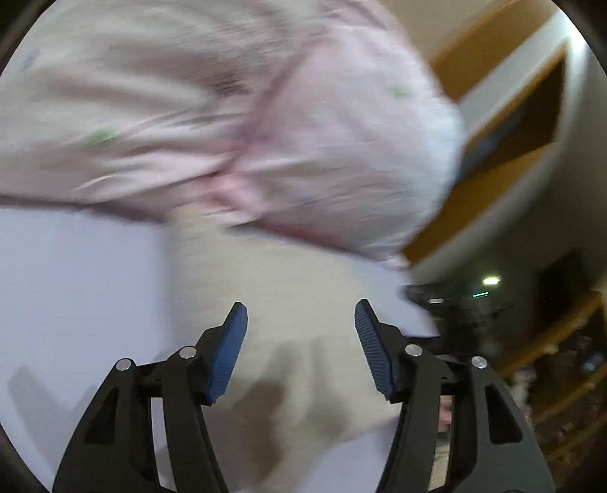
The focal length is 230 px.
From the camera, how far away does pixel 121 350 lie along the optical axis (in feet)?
0.37

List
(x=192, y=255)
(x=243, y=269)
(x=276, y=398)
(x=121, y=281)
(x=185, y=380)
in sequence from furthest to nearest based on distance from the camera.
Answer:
(x=243, y=269) → (x=192, y=255) → (x=276, y=398) → (x=121, y=281) → (x=185, y=380)

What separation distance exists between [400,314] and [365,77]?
0.43 metres

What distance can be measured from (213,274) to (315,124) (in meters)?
0.19

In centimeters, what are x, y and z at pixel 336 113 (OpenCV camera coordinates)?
(3.8, -15.3, 23.1)

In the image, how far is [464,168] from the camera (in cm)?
117.5

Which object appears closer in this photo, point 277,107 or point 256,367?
point 256,367

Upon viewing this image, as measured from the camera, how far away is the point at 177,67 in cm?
12.2

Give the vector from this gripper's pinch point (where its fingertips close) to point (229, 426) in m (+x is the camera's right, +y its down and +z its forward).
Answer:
(-0.055, 0.100, 0.002)

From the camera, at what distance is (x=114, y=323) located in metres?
0.12

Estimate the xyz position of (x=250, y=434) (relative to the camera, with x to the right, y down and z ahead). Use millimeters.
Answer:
(-41, 147, 138)

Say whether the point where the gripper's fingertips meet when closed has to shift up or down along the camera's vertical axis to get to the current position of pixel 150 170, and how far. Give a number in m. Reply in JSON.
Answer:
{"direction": "up", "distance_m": 0.100}

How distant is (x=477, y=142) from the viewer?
0.54m

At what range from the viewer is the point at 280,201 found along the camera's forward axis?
0.905ft

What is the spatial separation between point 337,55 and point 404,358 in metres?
0.29

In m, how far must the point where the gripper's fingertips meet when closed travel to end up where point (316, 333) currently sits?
0.15

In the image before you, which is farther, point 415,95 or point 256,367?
point 415,95

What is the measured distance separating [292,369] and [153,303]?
14.0cm

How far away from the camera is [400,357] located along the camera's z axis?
7.4 cm

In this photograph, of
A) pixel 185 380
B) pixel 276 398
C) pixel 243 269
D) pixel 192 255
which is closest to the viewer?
pixel 185 380

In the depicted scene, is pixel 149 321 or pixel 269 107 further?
pixel 269 107

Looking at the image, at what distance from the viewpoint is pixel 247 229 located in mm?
278

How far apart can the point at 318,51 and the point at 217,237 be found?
246 millimetres

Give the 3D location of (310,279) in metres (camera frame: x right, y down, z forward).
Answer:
(0.010, 0.043, 0.316)

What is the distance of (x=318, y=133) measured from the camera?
0.780 ft

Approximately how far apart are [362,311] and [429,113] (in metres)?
0.34

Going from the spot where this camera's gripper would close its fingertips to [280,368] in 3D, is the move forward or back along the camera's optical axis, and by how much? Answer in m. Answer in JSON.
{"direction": "forward", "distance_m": 0.067}
